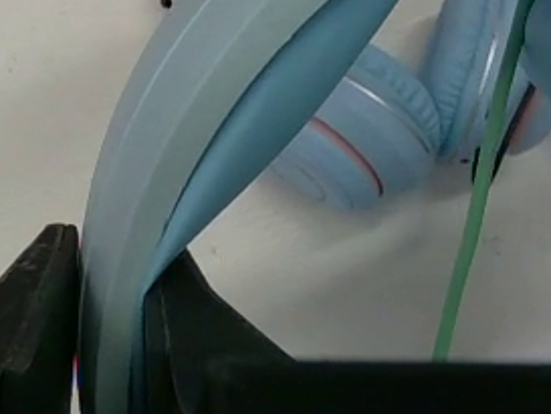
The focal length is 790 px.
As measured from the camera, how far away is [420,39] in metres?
0.399

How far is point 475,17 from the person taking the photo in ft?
1.061

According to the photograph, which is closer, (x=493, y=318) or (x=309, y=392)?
(x=309, y=392)

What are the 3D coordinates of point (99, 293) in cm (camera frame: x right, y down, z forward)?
(-2.5, 1.2, 11.0)

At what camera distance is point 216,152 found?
0.348 feet

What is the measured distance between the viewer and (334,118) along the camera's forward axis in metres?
0.314

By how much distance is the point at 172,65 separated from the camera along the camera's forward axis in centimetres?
10.5

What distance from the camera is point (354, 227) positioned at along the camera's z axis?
1.261 ft

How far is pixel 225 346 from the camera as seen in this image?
8.9cm

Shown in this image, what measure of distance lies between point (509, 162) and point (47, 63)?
0.755 ft

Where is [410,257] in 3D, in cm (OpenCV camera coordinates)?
(6.1, 2.3, 38.4)

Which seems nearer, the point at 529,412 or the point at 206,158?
the point at 529,412

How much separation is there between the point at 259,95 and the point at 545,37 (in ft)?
0.281

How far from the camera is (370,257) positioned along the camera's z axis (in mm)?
383

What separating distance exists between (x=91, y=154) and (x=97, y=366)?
0.282 metres

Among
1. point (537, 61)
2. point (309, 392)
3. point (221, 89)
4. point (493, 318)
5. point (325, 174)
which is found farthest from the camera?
point (493, 318)

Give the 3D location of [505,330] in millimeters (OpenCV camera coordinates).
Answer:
(102, 55, 383)

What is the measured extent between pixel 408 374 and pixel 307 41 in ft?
0.249

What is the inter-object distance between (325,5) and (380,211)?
28.6 centimetres

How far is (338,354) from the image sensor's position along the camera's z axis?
0.376m

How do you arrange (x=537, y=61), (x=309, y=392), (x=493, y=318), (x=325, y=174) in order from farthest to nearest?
(x=493, y=318)
(x=325, y=174)
(x=537, y=61)
(x=309, y=392)

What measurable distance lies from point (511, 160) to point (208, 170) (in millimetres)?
312
